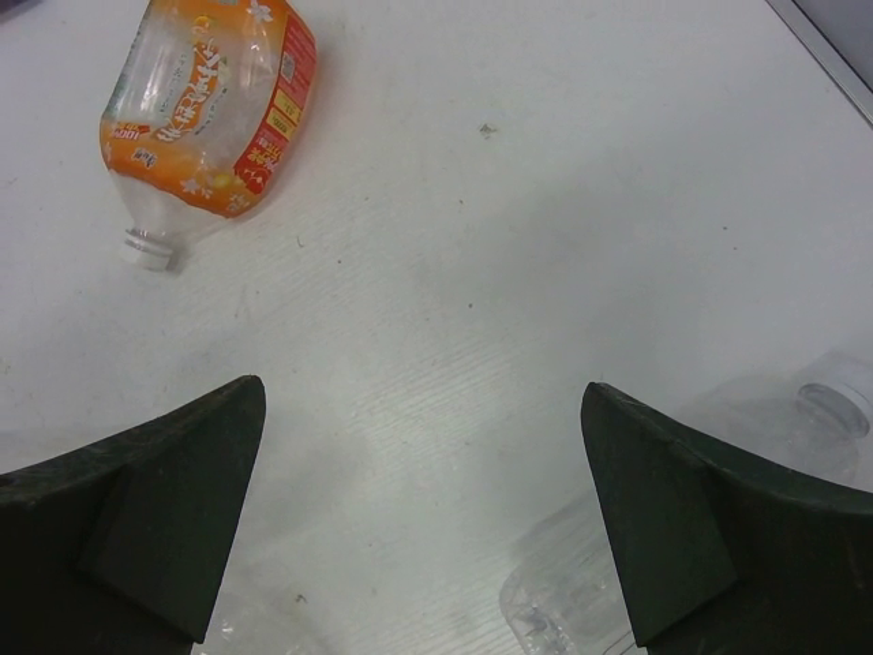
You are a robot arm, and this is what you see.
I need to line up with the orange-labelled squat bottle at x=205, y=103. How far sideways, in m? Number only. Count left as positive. 0.141
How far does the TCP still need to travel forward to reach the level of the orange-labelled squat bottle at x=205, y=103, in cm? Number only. 24.2
